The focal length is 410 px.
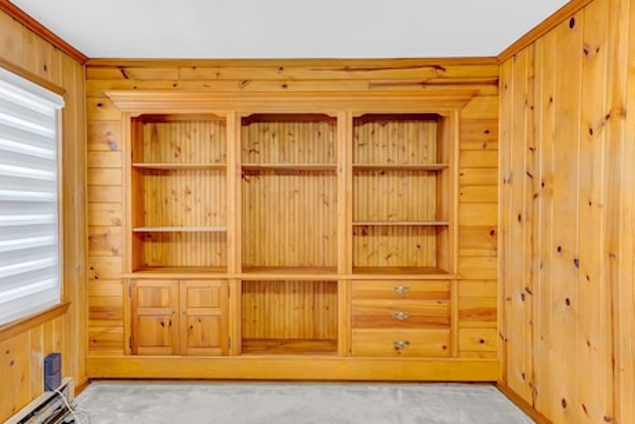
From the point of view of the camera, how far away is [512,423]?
2472mm

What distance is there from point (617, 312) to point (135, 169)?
3.07 m

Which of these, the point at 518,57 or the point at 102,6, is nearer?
the point at 102,6

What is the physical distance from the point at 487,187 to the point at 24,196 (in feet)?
9.93

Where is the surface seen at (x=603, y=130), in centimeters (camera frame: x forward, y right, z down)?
(208, 135, -38)

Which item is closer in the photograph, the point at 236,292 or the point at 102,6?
the point at 102,6

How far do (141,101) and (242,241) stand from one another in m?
1.24

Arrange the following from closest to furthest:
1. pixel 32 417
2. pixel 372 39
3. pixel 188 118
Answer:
pixel 32 417 < pixel 372 39 < pixel 188 118

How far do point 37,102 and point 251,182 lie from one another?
1584 mm

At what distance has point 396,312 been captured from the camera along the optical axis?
2.98 metres

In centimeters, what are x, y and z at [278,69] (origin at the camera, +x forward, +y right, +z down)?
(306, -30, -105)

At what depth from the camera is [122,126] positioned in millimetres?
2925

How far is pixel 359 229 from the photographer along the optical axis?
133 inches

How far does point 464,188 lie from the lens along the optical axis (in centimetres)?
311

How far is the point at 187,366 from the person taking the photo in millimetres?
2883

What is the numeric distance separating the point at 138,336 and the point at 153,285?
0.40 meters

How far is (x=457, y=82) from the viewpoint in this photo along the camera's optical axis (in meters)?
3.13

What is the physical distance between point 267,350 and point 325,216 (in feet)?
3.82

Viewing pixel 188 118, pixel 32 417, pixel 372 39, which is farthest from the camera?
pixel 188 118

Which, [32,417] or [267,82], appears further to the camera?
[267,82]

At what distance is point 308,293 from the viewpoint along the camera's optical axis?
11.1 feet

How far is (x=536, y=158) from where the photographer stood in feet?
8.70

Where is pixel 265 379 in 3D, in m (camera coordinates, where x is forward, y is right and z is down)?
(2.93, -0.39, 1.23)
